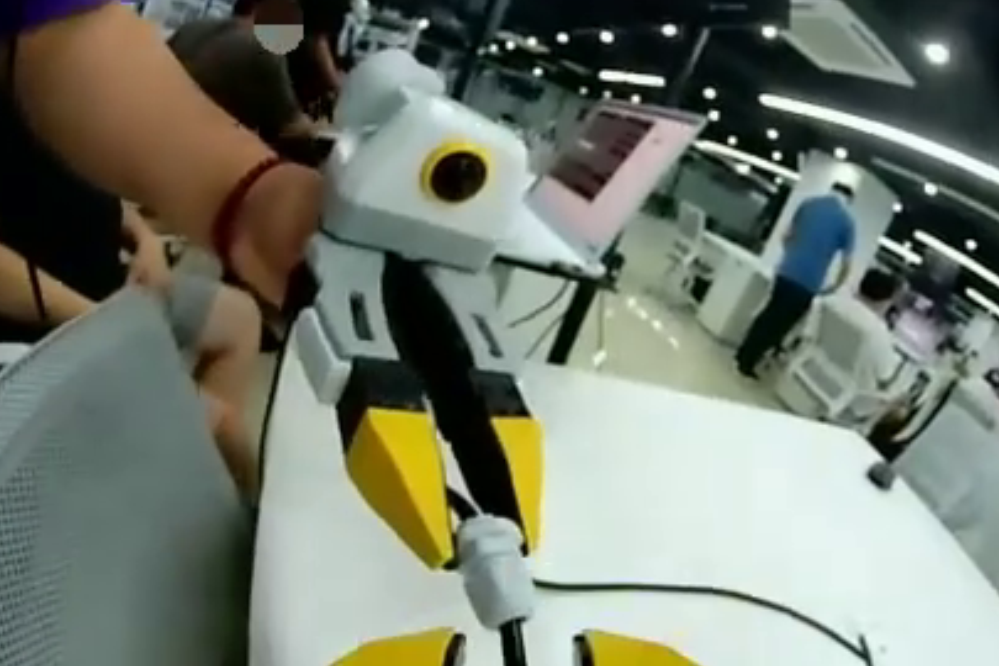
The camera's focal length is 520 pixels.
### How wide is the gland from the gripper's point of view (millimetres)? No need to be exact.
20 millimeters

